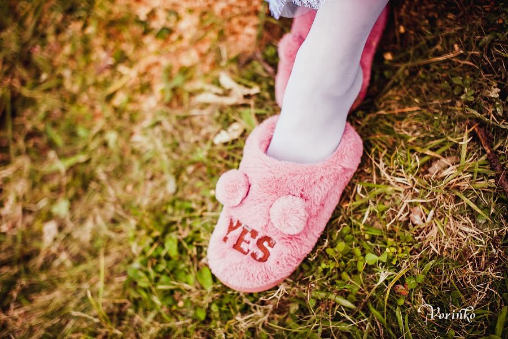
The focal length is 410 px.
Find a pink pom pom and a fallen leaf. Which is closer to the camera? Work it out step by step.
Pink pom pom: at (289, 214), depth ~ 41.8 cm
Fallen leaf: at (229, 134), depth ~ 59.4 cm
Depths: 41.8 < 59.4
Closer to the camera: pink pom pom
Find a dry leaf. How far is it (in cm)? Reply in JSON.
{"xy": [227, 99], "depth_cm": 61.6}
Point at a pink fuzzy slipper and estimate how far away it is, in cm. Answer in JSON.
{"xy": [275, 209], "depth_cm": 42.6}
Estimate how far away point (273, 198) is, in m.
0.43
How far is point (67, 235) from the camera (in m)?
0.64
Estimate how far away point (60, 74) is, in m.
0.73
